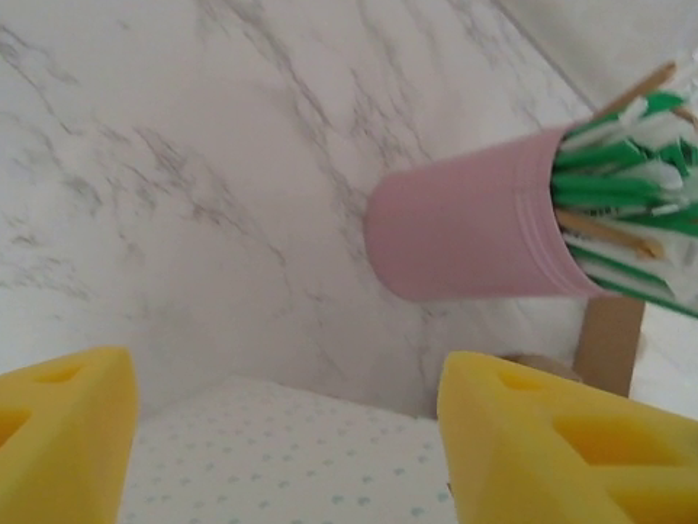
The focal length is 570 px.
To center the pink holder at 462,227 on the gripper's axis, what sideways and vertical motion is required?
105 mm right and 111 mm down
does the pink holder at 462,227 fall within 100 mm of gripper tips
nope
